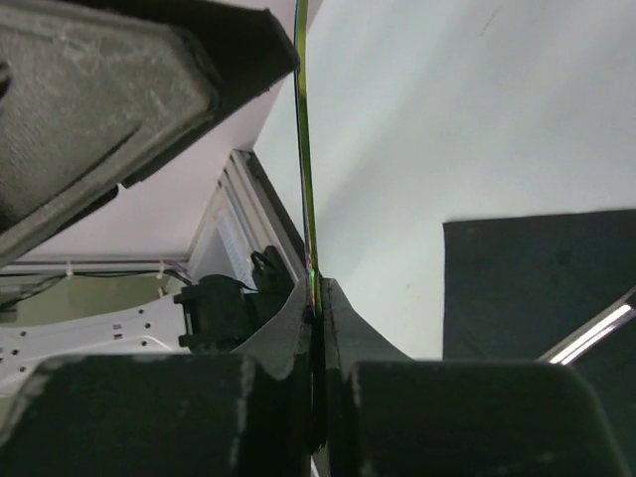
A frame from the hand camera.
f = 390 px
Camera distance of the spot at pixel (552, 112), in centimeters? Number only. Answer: 28.7
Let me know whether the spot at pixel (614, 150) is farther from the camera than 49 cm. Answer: no
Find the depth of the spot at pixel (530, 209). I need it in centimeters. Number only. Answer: 29.7
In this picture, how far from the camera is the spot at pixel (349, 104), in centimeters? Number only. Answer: 45.6
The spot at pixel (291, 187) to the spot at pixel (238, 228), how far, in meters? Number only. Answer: 0.153
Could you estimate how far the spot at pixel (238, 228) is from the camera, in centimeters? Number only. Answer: 64.7
